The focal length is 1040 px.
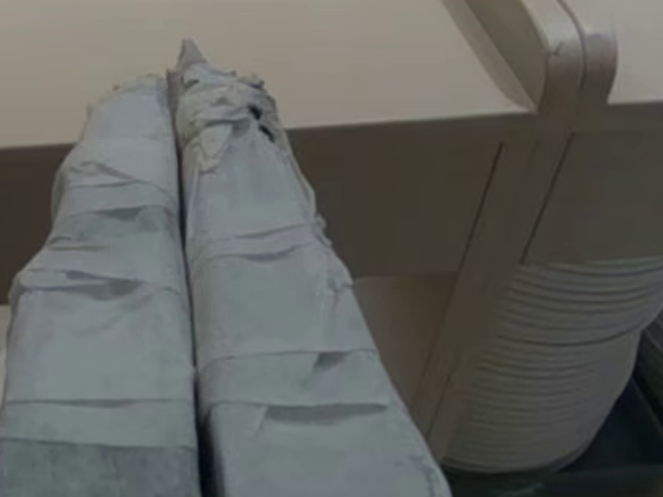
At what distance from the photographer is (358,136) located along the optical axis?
40.3cm

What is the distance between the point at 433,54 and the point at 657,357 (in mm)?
557

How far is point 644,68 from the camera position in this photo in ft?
1.486

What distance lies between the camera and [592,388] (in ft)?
2.630

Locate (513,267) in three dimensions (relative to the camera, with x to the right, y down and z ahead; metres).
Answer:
(0.078, 0.007, 0.498)

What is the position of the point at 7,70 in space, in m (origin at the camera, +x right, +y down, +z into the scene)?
(-0.127, -0.070, 0.392)

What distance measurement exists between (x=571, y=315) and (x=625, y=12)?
0.930ft

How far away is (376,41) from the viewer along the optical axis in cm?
43.9

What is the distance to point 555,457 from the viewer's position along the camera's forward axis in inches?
33.24

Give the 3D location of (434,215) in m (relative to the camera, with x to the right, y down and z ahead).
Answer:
(0.040, -0.015, 0.449)

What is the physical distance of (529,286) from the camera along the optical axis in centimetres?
69.1

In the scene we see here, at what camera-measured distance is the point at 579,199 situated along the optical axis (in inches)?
18.35

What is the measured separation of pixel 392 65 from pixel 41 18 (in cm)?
14.7

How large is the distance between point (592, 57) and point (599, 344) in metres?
0.380

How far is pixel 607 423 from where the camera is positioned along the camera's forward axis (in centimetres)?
91.0

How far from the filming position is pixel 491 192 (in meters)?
0.448
